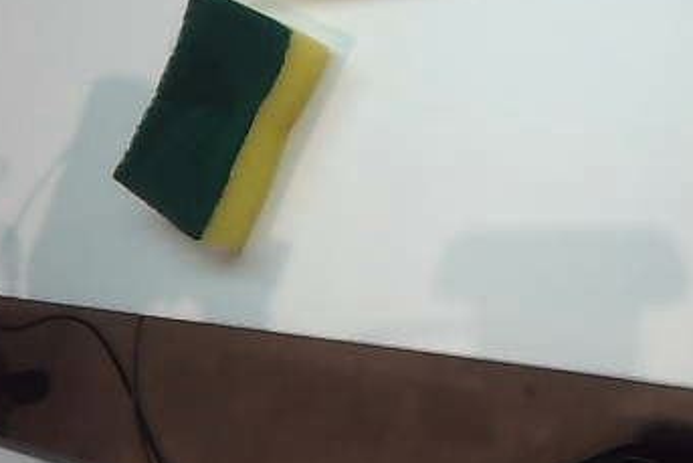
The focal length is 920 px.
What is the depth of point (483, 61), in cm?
37.0
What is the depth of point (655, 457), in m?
1.063
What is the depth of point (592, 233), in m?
0.332
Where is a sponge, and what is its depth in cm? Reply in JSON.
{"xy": [241, 77], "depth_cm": 40.6}
